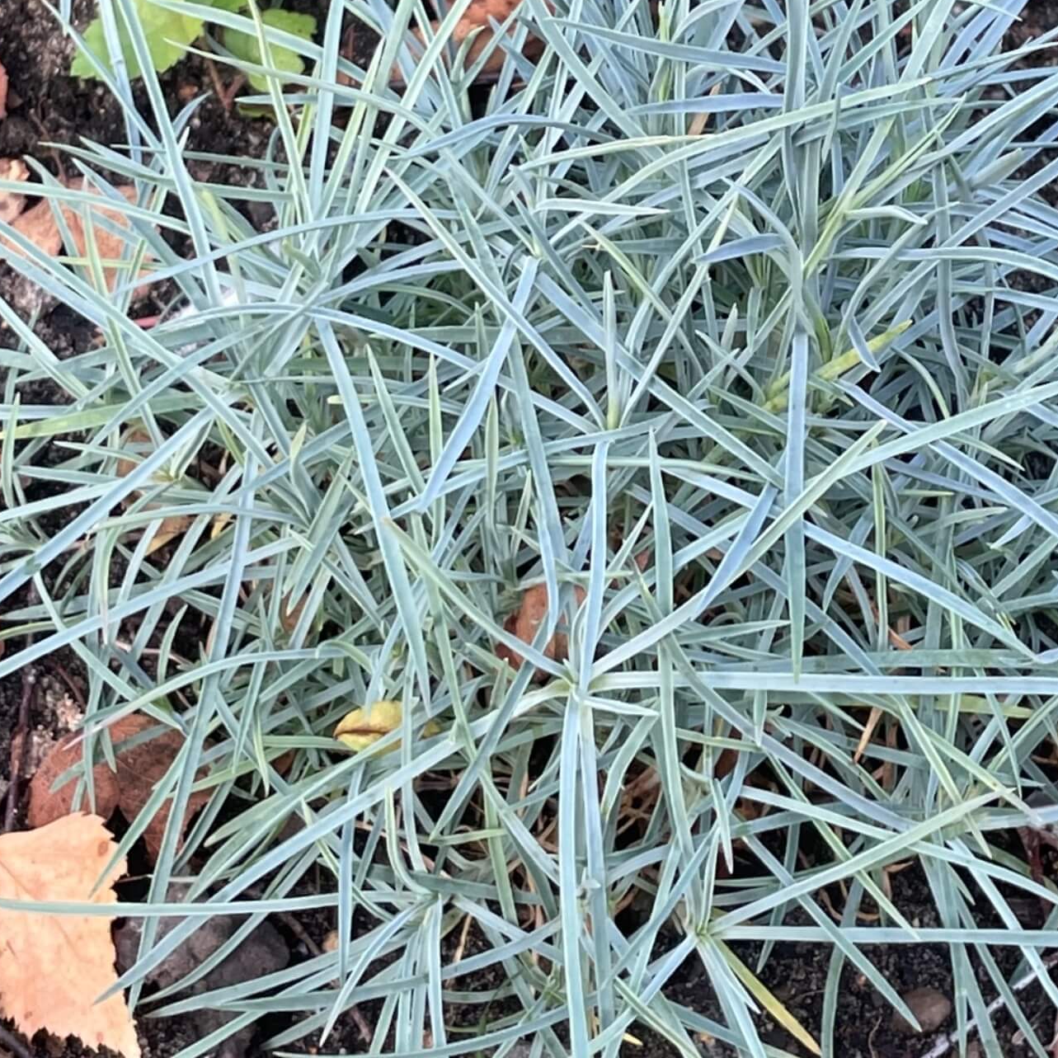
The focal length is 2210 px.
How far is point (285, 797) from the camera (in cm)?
45.3
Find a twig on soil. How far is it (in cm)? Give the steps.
Pixel: (18, 750)
Edge pixels: (7, 832), (30, 667)
Size in pixels = √((30 − 7)² + (832 − 667)²) = 167 px
Physical size ≈ 3.7 cm
Distance from the camera = focal length × physical size ÷ size in pixels = 2210 × 3.7 ÷ 167 = 49.0 cm
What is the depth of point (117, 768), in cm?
48.5
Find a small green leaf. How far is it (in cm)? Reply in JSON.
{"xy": [153, 25], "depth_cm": 54.1}
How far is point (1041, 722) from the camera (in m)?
0.477
